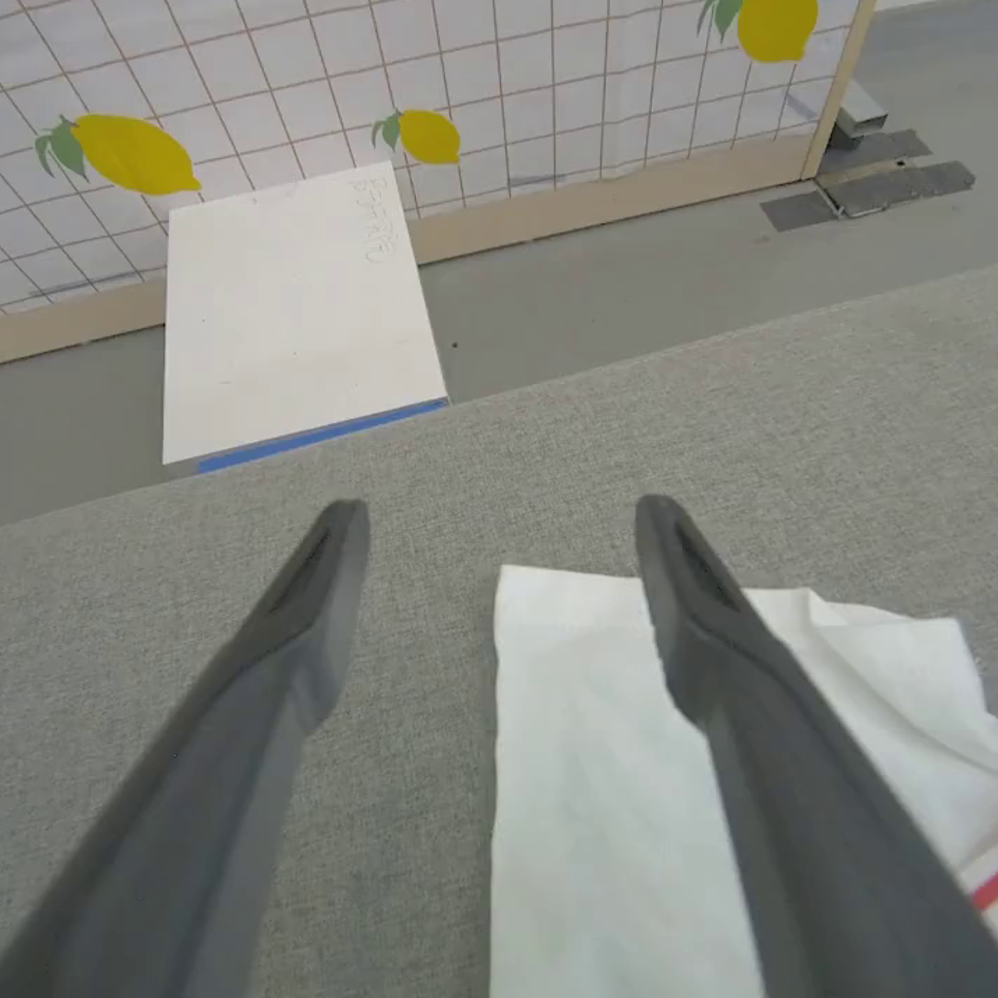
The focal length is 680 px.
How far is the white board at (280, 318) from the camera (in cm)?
56.5
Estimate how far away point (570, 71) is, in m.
0.610
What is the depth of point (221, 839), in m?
0.062
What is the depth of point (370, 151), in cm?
63.5
